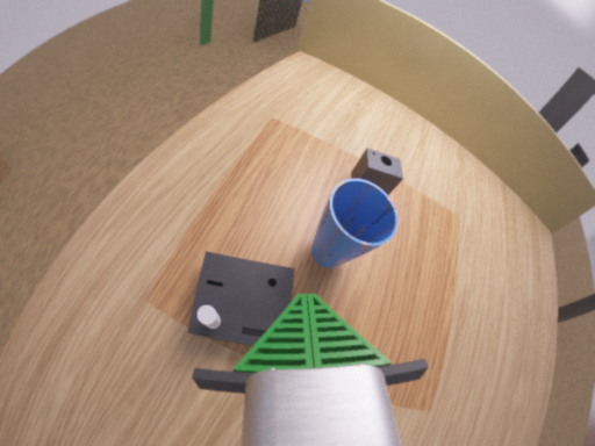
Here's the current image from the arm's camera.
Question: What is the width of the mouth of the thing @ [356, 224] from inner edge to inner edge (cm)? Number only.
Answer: 7.2

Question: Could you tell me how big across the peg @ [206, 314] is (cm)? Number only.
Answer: 1.6

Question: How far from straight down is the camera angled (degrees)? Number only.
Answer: 30

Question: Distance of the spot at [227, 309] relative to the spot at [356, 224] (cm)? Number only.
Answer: 18.6

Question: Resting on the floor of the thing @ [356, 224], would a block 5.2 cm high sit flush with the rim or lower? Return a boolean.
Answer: true

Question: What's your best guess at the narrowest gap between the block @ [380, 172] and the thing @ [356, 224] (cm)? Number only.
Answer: 8.2

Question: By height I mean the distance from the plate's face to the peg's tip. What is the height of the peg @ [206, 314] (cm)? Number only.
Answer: 6.0

